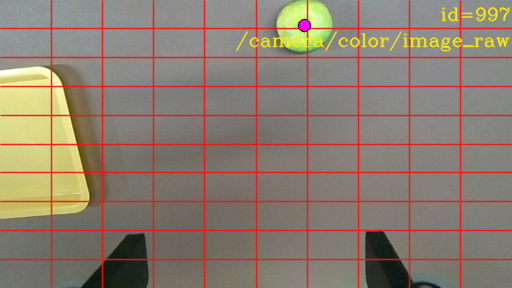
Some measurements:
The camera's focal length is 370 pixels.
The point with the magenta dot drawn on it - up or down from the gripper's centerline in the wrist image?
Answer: Direction: up.
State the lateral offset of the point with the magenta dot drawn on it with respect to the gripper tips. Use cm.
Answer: That's 4.8 centimeters to the right.
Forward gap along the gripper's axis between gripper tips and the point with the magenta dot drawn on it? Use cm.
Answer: About 37.4 centimeters, forward only.
